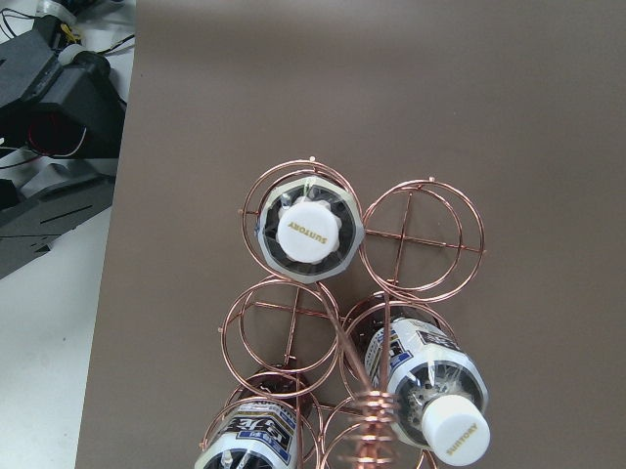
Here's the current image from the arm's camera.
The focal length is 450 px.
Input: Depth to point [216, 381], please. [metres] Leave out the unit.
Output: 0.437
Input: Camera-to-point [569, 408] range, in metres? Leave out the unit.
Output: 0.421
Input: How far is point [87, 451] from where the picture was taken, in metres? Leave out the unit.
Output: 0.443
Input: Measure how far point [216, 381] and point [59, 277] are from each other. [metres] Leave out the unit.
Output: 0.246
